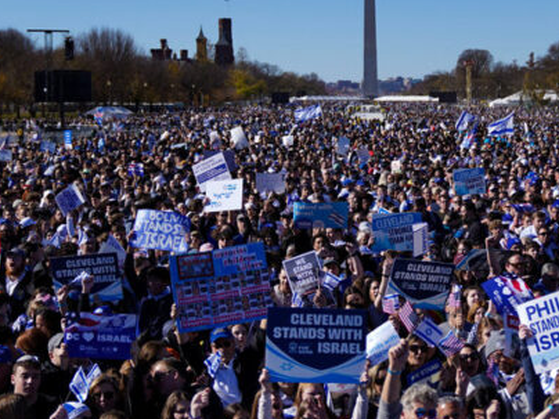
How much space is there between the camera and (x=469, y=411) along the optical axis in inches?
232

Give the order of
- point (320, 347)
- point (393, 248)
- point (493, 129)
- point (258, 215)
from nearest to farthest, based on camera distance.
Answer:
point (320, 347) < point (393, 248) < point (258, 215) < point (493, 129)

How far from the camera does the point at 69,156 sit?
99.3ft

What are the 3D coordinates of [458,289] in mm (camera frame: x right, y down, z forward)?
(1624, 729, 9474)

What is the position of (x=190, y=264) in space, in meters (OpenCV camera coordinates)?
(-0.71, 0.45, 8.60)

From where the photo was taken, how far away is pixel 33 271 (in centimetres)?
1103

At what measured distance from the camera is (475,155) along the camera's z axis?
3069 centimetres

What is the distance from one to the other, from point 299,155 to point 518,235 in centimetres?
1808

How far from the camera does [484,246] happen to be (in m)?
12.9

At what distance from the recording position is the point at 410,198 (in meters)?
17.4

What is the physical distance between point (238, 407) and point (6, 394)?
1.36 metres

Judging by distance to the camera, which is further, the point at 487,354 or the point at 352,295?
the point at 352,295

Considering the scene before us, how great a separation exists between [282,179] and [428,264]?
10.7m

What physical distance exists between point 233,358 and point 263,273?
139 centimetres

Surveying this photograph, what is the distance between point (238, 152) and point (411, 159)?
5.70 metres

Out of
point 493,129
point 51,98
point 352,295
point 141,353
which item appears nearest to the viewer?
point 141,353

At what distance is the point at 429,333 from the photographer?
6856mm

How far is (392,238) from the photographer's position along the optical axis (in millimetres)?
12169

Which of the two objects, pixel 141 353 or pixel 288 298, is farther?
pixel 288 298

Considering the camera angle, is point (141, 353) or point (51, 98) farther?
point (51, 98)

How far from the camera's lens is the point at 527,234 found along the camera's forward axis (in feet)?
41.6

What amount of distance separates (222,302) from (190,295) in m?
0.26

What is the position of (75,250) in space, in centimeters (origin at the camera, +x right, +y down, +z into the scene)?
(-225, 46, 1200)
